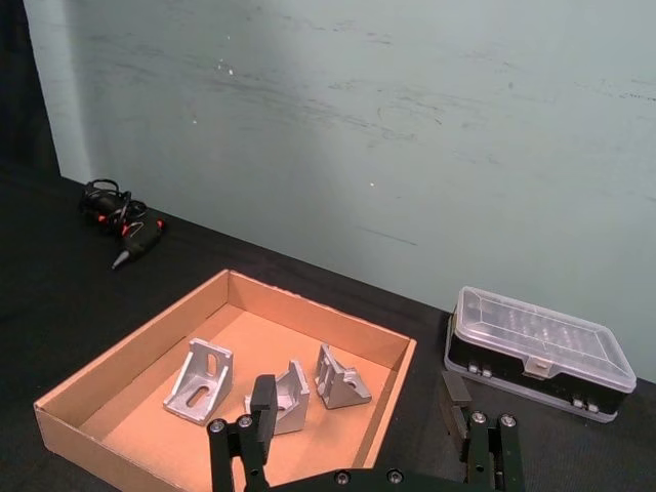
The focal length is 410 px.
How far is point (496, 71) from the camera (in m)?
0.597
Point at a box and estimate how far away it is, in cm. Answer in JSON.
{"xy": [551, 358], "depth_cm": 35.7}
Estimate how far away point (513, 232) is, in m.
0.674
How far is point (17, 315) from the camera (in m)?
0.360
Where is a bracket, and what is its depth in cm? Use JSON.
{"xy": [203, 384], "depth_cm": 31.5}
